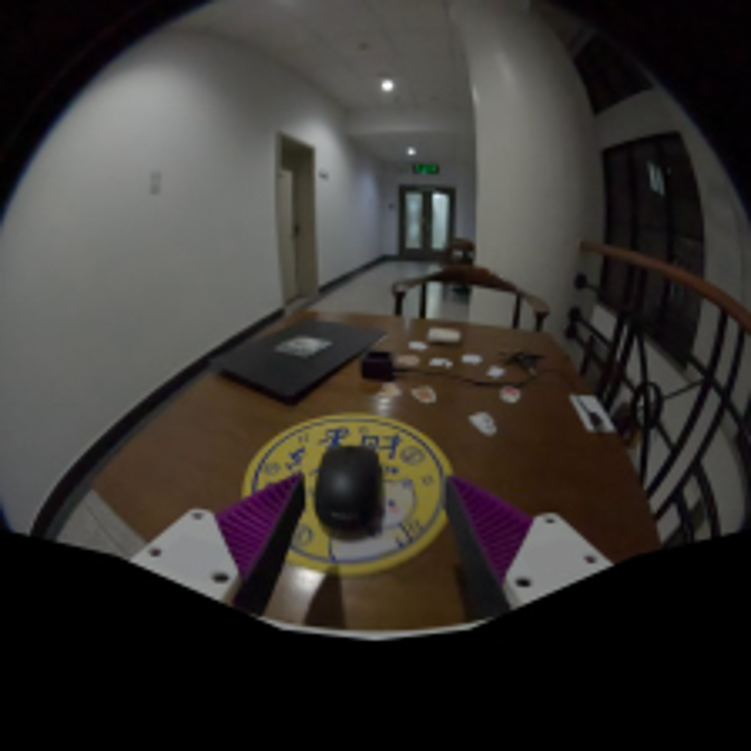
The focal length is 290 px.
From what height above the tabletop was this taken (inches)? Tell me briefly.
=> The camera is at 9.5 inches.
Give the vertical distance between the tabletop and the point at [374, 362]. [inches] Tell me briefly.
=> Its height is 1.1 inches.
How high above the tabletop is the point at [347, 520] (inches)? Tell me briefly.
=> It's 1.1 inches up.
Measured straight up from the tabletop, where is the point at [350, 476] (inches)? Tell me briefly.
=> Its height is 1.8 inches.
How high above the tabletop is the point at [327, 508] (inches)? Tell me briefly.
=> Its height is 1.3 inches.
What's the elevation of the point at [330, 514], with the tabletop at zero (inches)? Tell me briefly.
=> Its height is 1.2 inches.
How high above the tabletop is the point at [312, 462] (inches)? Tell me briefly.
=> It's 0.0 inches up.
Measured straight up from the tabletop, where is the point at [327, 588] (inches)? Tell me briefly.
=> Its height is 0.0 inches.
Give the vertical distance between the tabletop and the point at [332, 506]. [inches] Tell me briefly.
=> Its height is 1.4 inches.
